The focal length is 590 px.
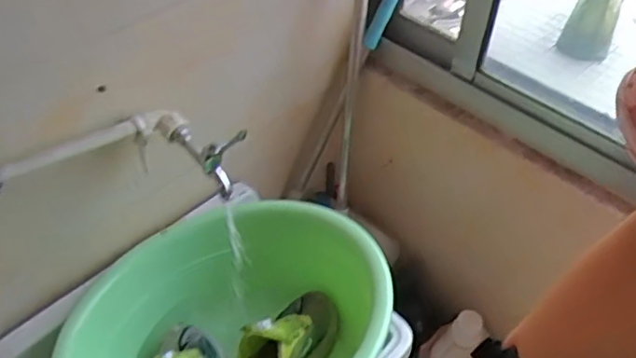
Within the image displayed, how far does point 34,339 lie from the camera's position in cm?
87.5

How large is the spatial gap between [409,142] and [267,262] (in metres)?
0.436

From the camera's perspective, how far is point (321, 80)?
110.0 cm

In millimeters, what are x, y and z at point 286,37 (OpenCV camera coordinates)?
(-53, -239, 1002)

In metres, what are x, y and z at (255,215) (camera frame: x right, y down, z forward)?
(-0.101, 0.060, 0.959)

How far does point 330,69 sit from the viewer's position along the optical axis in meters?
1.100

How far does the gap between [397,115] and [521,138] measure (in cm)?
28.9

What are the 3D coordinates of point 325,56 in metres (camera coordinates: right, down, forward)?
(0.014, -0.224, 1.080)

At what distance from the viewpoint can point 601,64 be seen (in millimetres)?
1096

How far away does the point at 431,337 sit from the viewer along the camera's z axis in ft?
4.182

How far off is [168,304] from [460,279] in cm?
58.8

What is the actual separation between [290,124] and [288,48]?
15.7 centimetres

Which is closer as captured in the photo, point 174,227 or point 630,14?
point 174,227

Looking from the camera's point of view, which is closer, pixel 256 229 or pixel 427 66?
pixel 256 229

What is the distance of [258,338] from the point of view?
840 millimetres

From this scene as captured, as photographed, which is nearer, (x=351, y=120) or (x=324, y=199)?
(x=351, y=120)

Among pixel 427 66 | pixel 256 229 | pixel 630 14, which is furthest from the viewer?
pixel 630 14

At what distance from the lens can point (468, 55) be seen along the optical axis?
988 millimetres

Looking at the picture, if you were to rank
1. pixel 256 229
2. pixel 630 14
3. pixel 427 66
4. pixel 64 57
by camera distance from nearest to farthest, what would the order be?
pixel 64 57, pixel 256 229, pixel 427 66, pixel 630 14

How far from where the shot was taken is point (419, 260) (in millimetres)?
1302

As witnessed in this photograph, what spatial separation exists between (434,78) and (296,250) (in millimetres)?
420

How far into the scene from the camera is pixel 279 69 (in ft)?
3.369

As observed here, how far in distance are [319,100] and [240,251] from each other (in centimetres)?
40.2
